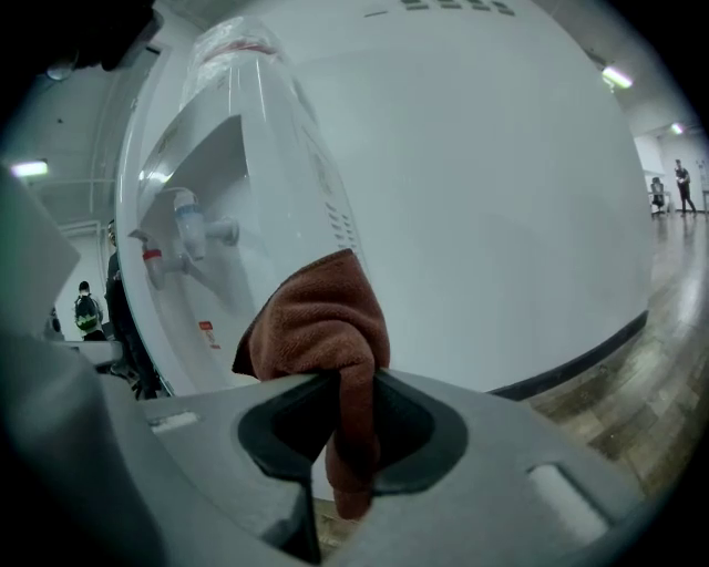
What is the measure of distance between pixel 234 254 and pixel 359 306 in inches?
5.34

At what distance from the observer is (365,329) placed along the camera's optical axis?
0.106m

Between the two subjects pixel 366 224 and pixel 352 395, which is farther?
pixel 366 224

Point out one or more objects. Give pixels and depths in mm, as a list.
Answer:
- reddish-brown cloth (319, 322): 100 mm

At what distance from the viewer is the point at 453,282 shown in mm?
333

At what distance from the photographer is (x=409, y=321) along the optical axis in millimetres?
373

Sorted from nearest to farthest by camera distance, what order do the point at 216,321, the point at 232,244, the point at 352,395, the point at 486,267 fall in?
the point at 352,395 < the point at 232,244 < the point at 216,321 < the point at 486,267

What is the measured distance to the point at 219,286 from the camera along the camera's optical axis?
0.159 m

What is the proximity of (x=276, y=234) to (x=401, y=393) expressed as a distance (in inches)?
5.74

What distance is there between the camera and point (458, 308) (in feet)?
1.126

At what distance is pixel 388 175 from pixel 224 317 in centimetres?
37.8

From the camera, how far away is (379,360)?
0.107 metres

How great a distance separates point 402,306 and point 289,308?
0.308 meters

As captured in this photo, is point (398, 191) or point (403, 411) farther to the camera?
point (398, 191)

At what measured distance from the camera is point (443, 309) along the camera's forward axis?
352mm

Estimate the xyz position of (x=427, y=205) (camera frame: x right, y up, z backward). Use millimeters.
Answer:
(144, 165, -308)

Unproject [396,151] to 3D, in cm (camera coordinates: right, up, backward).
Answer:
(8.3, 28.4, -29.1)

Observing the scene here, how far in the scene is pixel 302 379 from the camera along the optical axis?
84mm
